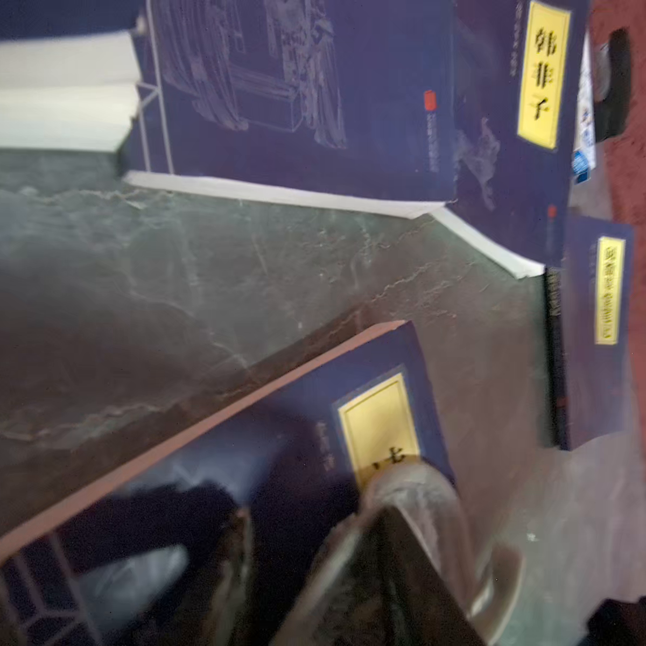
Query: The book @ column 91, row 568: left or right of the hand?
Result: Left.
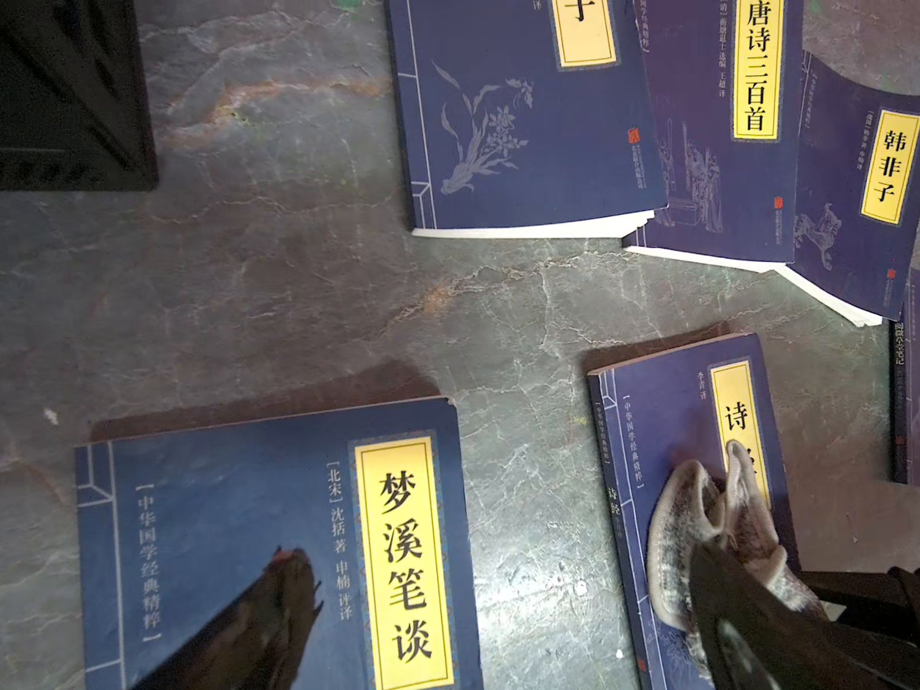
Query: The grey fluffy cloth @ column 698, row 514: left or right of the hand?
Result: Right.
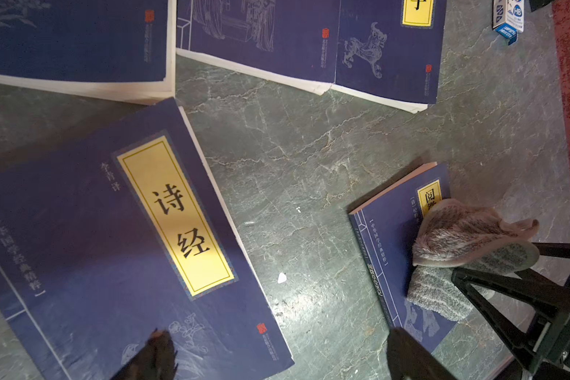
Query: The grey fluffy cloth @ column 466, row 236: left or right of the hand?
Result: Right.
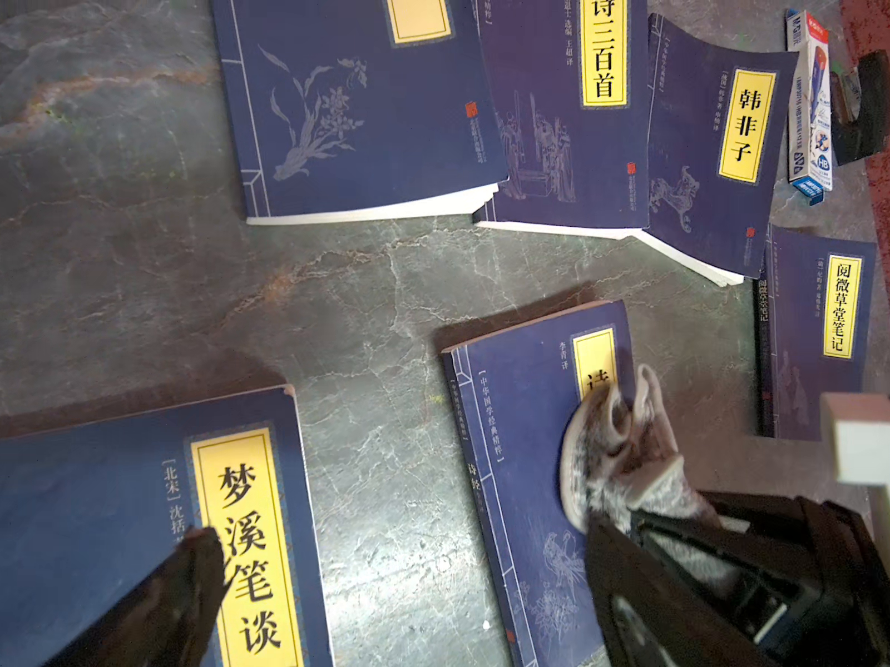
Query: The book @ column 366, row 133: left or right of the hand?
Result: Left.
